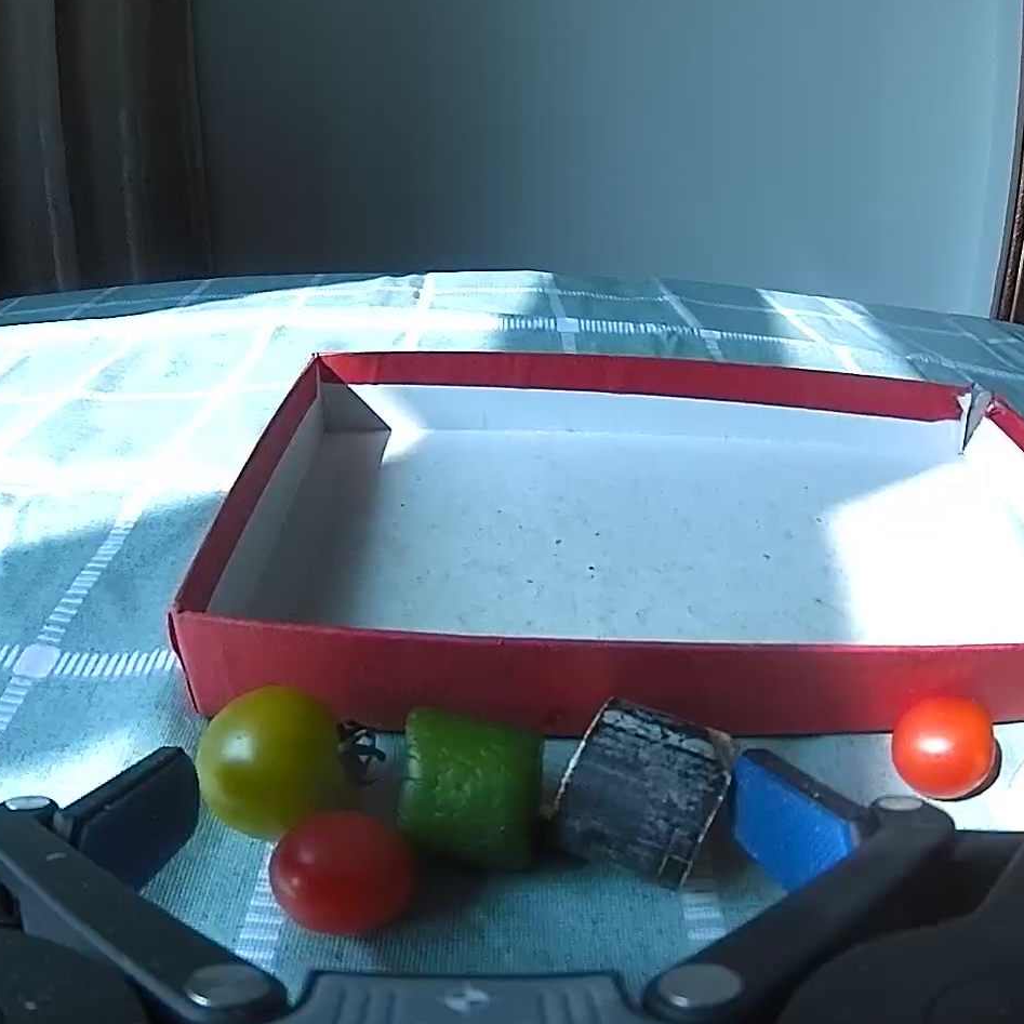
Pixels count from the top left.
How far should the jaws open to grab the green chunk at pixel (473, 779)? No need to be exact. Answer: 3 centimeters
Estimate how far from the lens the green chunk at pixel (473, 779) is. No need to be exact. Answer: 15 centimeters
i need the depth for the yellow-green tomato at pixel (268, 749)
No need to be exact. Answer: 15 centimeters
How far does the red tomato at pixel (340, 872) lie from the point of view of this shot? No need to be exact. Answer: 14 centimeters
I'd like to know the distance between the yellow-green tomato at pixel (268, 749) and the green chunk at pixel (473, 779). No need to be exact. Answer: 4 centimeters
